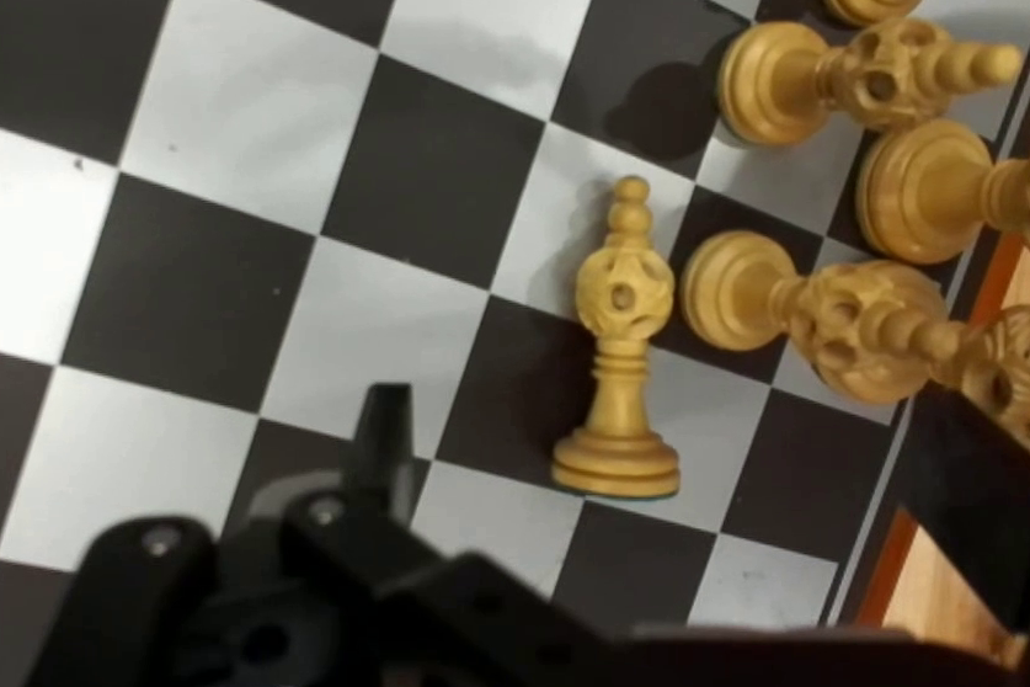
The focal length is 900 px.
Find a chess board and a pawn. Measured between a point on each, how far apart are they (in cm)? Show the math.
Chess board: pixel (275, 100), depth ≈ 17.9 cm
Pawn: pixel (886, 78), depth ≈ 16.9 cm
Gap across the image ≈ 11.7 cm
Depth gap = 17.9 - 16.9 = 1.0 cm
Distance = sqrt(gap across the image^2 + depth gap^2) = sqrt(11.7^2 + 1.0^2) = 11.7 cm
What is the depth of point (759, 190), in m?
0.217
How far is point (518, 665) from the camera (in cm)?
8.1
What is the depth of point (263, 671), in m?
0.112
